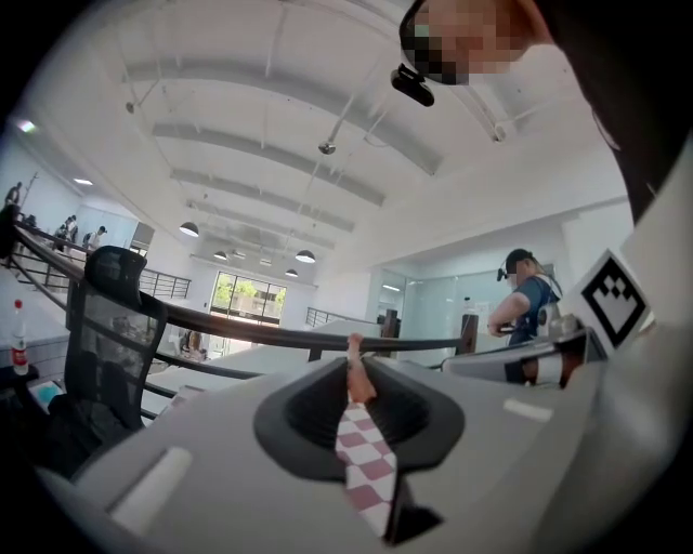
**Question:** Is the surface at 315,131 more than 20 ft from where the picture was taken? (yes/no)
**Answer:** no

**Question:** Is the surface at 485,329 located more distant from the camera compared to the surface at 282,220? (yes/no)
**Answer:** no

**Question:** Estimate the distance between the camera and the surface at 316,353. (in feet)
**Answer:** Maybe 2.3 ft.

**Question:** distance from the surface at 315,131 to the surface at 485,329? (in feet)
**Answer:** About 15.7 ft, straight-line.

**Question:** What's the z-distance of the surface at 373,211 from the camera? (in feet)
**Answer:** Depth: 12.5 ft.

